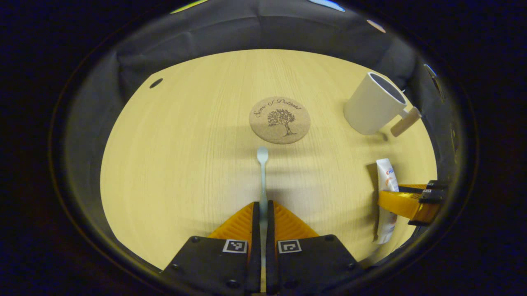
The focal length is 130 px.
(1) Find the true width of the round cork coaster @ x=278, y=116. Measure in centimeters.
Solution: Close to 9.5 centimeters.
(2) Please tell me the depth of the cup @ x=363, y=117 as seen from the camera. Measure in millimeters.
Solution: About 160 millimeters from the camera.
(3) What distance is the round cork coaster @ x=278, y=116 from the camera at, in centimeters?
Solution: Looks like 19.4 centimeters.
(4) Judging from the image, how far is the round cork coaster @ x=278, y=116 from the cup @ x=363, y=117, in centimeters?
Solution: Around 14.0 centimeters.
